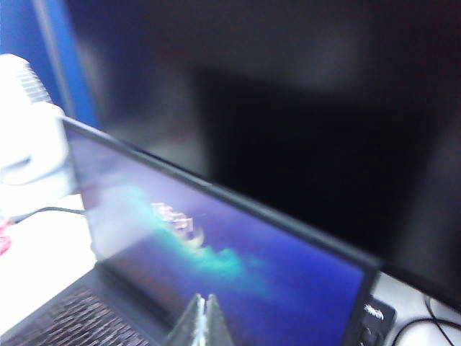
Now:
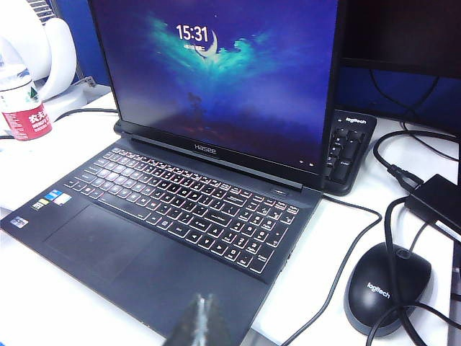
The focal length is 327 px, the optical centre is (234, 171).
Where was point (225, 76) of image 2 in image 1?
[209, 273]
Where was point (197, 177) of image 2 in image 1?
out of view
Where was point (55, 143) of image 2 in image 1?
[18, 258]
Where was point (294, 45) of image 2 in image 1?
[297, 288]
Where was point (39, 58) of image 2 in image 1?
[25, 145]
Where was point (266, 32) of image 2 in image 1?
[262, 258]
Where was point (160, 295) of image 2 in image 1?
out of view
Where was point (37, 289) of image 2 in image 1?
out of view
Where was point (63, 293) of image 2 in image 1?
out of view
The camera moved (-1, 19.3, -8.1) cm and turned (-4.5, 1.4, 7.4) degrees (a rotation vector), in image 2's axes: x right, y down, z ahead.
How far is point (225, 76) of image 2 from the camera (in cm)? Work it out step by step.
Match in image 1: (209, 273)
Lens distortion: small
Without the rotation = (209, 273) rotated by (4.5, -1.4, -7.4) degrees = (213, 248)
Shift in y = 248 − 76 = 172 px
Pixels from centre = 248 − 171 = 77 px
Depth = (focal length × move down − pixels from centre × move ahead) ÷ shift = (327 × 19.3 − 77 × (-8.1)) ÷ 172 = (6311.1 − (-623.7)) ÷ 172 = 6934.8 ÷ 172 = 40.3 cm
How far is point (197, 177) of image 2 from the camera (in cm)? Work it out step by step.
Match in image 1: out of view, so can't triangulate
Depth by eye ≈ 47.1 cm
